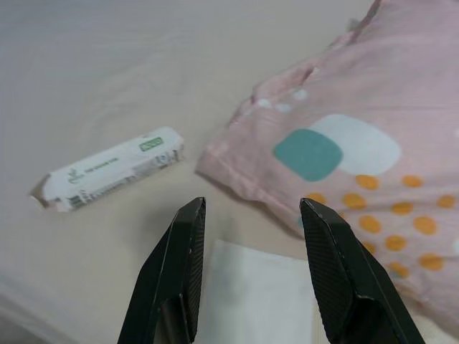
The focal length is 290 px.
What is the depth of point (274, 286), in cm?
29.4
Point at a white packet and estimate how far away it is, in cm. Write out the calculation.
Location: (107, 178)
Edges: (38, 201), (183, 140)
Apparent span = √((183 − 38)² + (201 − 140)²) = 157 px
Physical span ≈ 15.9 cm
Distance from the camera = focal length × physical span ÷ apparent span = 290 × 15.9 ÷ 157 = 29.4 cm
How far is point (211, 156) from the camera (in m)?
0.296
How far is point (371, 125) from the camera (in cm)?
25.5
